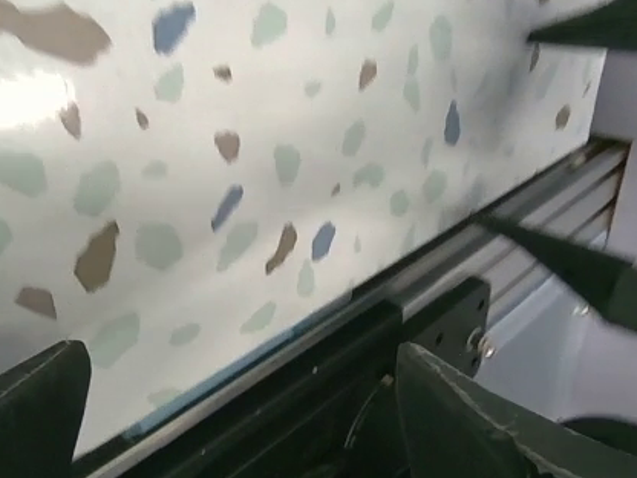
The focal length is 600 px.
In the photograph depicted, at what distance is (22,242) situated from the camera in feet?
0.474

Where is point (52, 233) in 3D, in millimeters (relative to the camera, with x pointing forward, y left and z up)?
(150, 69, 1)

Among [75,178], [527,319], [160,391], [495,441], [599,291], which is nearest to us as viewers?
[495,441]

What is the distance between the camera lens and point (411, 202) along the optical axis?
27.3cm

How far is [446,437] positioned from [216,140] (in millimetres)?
111

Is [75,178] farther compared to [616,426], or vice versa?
[616,426]

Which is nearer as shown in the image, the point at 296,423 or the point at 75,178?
the point at 75,178

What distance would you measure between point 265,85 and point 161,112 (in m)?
0.038

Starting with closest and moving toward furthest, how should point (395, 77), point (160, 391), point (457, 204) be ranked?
1. point (160, 391)
2. point (395, 77)
3. point (457, 204)

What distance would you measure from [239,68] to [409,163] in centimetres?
10.6

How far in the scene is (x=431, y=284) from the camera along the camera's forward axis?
310mm

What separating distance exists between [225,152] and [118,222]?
4.1 centimetres

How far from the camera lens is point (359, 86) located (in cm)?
22.1

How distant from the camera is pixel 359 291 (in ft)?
0.909

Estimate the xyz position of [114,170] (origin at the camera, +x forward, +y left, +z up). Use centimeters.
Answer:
(15.7, 5.5, 1.8)

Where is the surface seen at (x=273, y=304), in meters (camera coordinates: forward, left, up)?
(0.225, 0.017, -0.025)

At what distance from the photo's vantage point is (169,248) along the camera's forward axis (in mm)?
179

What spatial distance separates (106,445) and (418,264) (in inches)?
6.87

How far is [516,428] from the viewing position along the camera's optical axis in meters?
0.093

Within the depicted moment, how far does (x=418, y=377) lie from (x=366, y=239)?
0.426 ft

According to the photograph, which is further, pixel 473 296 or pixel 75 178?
pixel 473 296

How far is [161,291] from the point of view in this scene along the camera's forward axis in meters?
0.183

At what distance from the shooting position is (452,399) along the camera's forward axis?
0.108 metres
